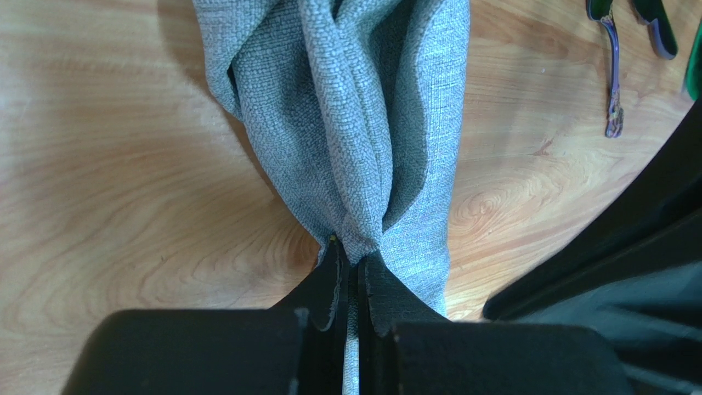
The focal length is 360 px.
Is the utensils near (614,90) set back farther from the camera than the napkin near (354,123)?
Yes.
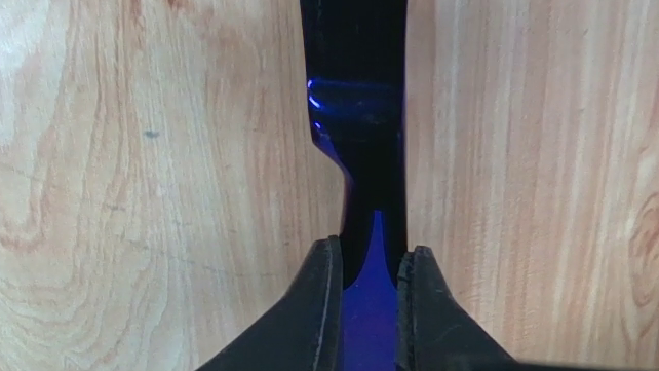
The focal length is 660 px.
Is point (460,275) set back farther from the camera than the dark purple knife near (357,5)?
Yes.
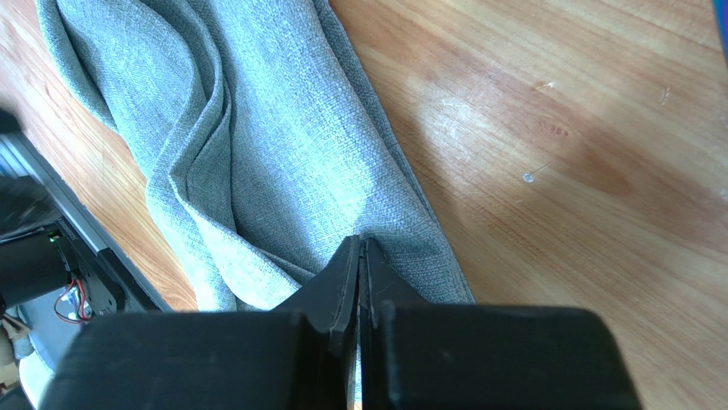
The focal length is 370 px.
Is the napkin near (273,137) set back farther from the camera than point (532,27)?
Yes.
